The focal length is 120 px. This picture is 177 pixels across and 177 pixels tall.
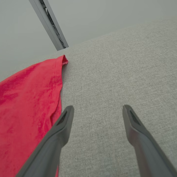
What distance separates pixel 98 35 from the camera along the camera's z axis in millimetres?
624

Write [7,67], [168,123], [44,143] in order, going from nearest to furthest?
[44,143] < [168,123] < [7,67]

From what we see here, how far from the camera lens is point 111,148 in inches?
4.63

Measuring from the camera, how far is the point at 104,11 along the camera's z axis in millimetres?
559

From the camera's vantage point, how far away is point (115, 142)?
12.0 centimetres

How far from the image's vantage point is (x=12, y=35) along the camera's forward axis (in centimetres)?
59.0

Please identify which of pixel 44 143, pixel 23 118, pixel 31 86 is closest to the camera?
pixel 44 143

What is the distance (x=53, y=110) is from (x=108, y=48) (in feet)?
0.579

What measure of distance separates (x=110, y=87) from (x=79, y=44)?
22.5cm

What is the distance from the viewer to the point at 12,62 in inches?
26.42

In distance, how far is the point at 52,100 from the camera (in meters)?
0.187

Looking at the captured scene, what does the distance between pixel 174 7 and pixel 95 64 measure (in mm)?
596

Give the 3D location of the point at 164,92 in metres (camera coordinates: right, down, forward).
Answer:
(0.095, 0.005, 0.145)

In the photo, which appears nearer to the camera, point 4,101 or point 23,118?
point 23,118

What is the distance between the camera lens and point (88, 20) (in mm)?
579

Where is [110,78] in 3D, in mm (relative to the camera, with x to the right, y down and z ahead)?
(35, -16, 192)

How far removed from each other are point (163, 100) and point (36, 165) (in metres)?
0.142

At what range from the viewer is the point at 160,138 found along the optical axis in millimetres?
110

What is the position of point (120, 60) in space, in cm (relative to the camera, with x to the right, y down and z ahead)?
(5.8, -5.1, 22.0)

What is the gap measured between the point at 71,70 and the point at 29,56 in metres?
0.513

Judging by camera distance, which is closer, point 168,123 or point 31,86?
point 168,123

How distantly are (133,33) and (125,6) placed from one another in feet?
1.135

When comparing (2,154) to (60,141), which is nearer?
(60,141)
